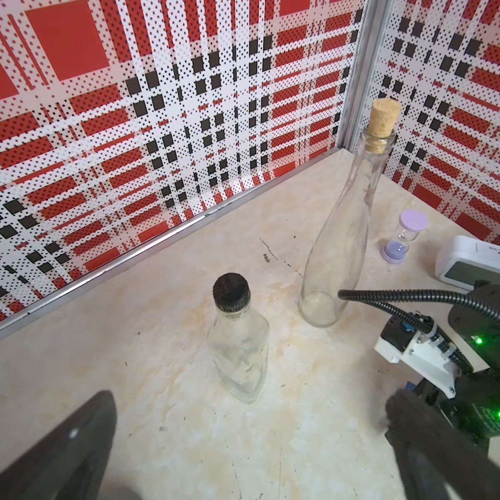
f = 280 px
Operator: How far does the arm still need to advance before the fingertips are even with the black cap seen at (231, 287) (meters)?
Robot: 0.118 meters.
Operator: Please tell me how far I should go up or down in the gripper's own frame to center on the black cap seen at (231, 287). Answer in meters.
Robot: 0.036 meters down.
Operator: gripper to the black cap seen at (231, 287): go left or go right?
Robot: Left.
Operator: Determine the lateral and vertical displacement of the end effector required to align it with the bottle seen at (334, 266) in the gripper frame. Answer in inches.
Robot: 4.2 inches right; 3.7 inches down.
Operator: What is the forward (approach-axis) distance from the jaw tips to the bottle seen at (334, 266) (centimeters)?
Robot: 24.8 centimeters.
